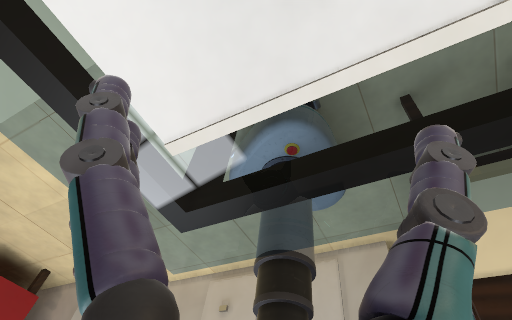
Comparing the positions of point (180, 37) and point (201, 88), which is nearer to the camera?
point (180, 37)

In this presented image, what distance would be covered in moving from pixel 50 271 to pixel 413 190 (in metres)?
2.781

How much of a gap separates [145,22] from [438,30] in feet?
0.719

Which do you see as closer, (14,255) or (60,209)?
(60,209)

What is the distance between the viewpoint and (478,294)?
33.43 inches

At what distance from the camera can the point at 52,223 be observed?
179.2cm

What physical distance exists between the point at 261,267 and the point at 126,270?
704 mm

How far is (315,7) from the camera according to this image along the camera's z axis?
0.698 feet

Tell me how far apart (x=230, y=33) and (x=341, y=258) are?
1578 mm

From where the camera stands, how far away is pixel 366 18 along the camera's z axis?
21.4 cm

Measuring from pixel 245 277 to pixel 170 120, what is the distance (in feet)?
5.530

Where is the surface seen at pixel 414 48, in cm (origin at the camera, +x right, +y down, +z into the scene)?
(11.8, -8.3, 22.0)

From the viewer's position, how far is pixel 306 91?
252 mm

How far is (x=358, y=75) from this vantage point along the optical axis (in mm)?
238

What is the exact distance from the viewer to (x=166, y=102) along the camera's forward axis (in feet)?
0.910

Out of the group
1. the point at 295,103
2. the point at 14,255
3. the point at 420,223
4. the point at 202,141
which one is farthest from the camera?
the point at 14,255

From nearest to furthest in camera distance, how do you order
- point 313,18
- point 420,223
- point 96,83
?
point 420,223 → point 96,83 → point 313,18

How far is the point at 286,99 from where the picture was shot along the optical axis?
0.258m

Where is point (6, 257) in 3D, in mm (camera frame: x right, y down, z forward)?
(-1812, 708, 2143)

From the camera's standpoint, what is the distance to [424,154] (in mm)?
80

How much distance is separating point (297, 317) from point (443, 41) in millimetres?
562

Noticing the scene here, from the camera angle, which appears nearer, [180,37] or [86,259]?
[86,259]

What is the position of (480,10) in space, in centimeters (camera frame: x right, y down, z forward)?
(15.4, -10.3, 20.3)
